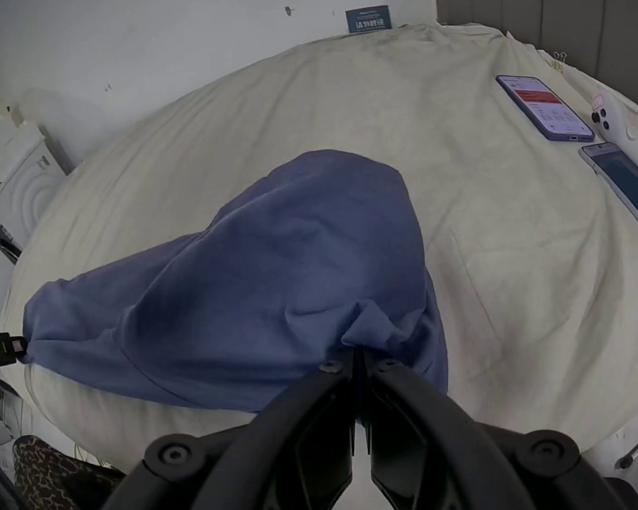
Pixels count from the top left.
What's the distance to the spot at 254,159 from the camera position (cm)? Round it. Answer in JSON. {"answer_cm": 29}
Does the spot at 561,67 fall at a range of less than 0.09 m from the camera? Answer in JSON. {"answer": false}
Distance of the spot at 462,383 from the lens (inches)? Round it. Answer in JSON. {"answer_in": 4}
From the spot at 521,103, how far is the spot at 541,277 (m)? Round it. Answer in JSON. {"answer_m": 0.24}
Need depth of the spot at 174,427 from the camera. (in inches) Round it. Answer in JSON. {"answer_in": 6}
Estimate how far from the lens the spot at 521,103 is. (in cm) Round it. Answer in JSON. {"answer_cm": 21}
